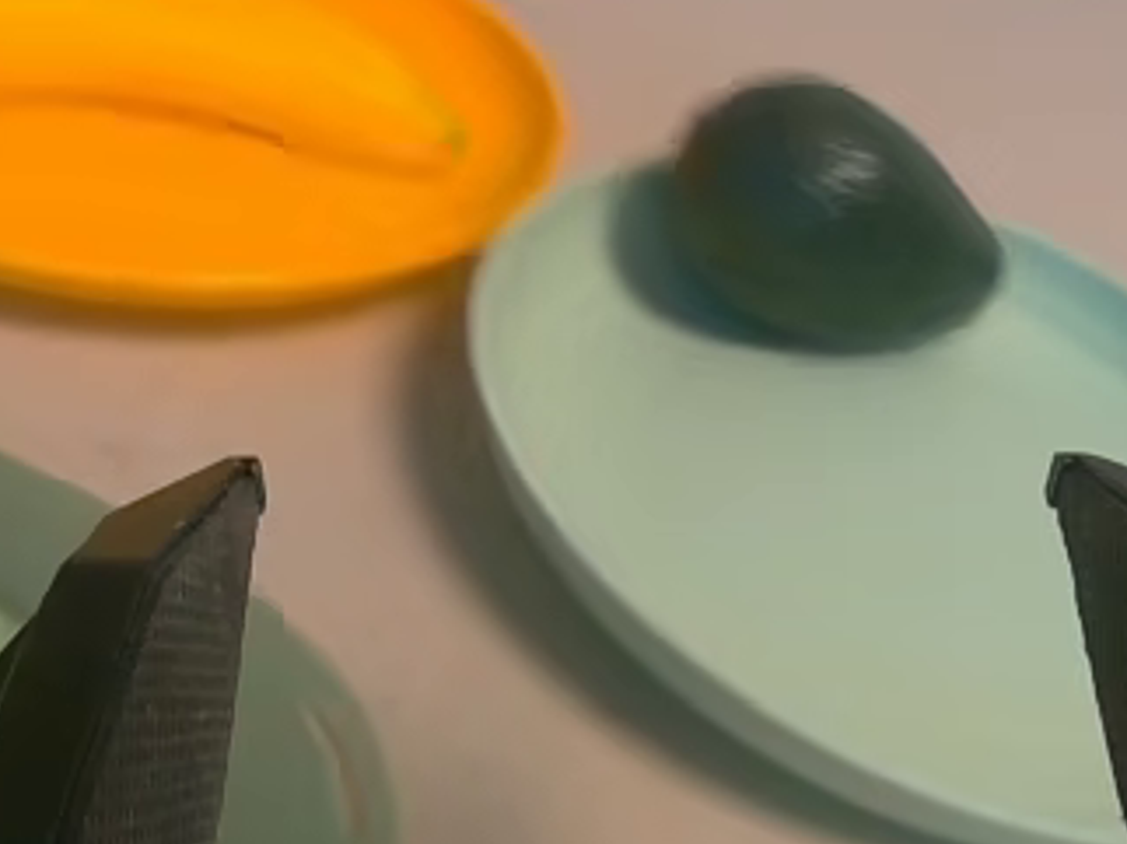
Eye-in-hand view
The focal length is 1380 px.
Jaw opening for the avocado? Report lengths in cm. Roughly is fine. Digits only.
7

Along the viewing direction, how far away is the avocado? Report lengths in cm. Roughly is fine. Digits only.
30

